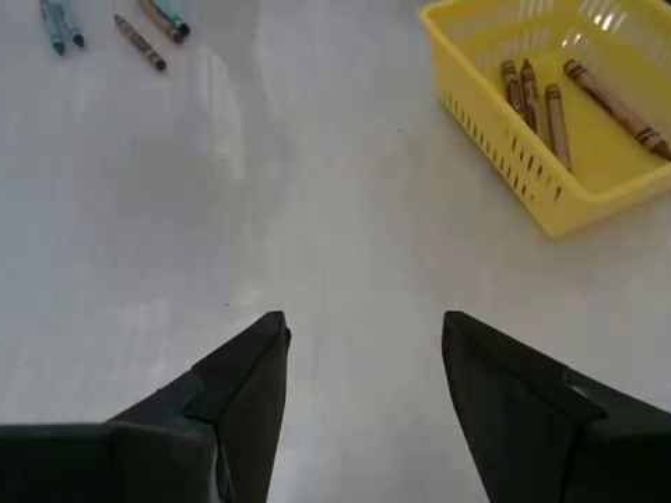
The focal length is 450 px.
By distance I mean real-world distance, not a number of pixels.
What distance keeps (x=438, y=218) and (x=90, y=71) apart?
11.60 inches

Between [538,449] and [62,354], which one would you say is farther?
[62,354]

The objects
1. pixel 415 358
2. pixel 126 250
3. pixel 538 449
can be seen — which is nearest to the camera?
pixel 538 449

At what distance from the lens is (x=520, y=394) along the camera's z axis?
72 mm

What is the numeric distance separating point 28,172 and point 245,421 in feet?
1.009

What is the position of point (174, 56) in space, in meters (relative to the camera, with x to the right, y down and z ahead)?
(-0.127, -0.154, 0.353)

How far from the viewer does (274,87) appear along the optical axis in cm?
32.4

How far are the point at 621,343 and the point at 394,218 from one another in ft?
0.411

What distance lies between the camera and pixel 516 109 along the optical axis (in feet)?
0.915

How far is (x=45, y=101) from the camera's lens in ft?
1.099

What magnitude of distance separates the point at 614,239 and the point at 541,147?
0.075m

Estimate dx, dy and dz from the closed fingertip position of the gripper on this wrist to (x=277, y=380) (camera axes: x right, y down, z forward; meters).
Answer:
(-0.019, 0.006, -0.019)

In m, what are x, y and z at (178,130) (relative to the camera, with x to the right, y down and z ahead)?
(-0.108, -0.083, 0.307)

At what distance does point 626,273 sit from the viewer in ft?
0.755

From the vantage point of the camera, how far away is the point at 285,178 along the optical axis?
279 millimetres

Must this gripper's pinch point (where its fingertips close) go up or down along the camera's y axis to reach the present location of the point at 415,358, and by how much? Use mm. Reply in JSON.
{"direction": "down", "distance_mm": 31}

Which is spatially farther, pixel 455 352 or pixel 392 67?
pixel 392 67

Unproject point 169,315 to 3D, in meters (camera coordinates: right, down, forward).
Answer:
(-0.087, 0.033, 0.235)

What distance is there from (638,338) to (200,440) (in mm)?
224

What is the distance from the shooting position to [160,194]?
0.279 meters

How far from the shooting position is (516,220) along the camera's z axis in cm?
25.1

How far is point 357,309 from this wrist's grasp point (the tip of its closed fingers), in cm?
12.1

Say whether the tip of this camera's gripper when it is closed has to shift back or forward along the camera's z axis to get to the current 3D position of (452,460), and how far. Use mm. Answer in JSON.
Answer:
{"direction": "forward", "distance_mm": 81}

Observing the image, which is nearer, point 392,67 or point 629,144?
point 629,144

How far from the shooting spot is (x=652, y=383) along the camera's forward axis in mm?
202

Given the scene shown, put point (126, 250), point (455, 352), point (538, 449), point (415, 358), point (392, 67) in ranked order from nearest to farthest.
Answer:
point (538, 449), point (455, 352), point (415, 358), point (126, 250), point (392, 67)

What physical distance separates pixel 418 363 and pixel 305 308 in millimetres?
62
